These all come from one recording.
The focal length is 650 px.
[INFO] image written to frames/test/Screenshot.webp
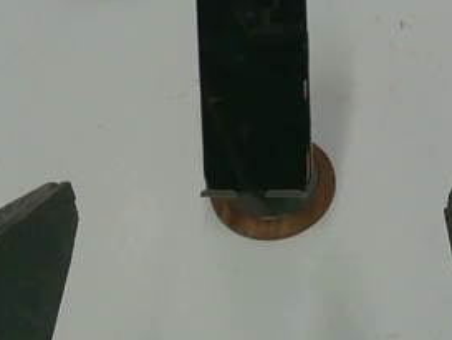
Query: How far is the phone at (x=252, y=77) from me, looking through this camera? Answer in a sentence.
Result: The distance between the camera and the phone at (x=252, y=77) comes out to 406 mm.
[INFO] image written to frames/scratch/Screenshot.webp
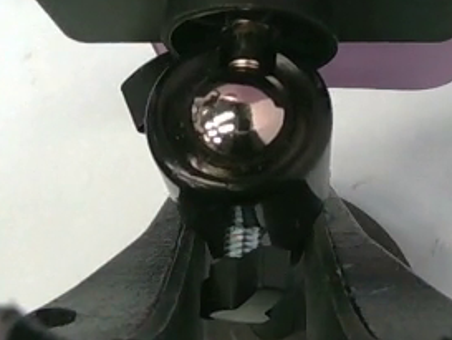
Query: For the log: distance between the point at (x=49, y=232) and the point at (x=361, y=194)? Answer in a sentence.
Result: Measured in 3D, the distance from the point at (x=49, y=232) to the point at (x=361, y=194) is 143 mm.
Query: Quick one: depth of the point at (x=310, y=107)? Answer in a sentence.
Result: The distance between the lens and the point at (x=310, y=107) is 95 mm.
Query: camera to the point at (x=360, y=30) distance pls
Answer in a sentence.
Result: Measured from the camera, the point at (x=360, y=30) is 109 mm away.
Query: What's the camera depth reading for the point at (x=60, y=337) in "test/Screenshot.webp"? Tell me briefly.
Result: The point at (x=60, y=337) in "test/Screenshot.webp" sits 446 mm from the camera.
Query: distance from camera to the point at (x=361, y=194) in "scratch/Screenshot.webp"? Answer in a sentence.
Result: Looking through the camera, the point at (x=361, y=194) in "scratch/Screenshot.webp" is about 272 mm away.
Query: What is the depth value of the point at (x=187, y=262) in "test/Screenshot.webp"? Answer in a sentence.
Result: The photo places the point at (x=187, y=262) in "test/Screenshot.webp" at a depth of 460 mm.
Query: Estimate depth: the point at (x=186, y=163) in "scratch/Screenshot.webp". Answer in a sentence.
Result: The camera is separated from the point at (x=186, y=163) in "scratch/Screenshot.webp" by 96 mm.
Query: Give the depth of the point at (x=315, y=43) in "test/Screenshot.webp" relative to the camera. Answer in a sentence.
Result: Measured from the camera, the point at (x=315, y=43) in "test/Screenshot.webp" is 564 mm away.
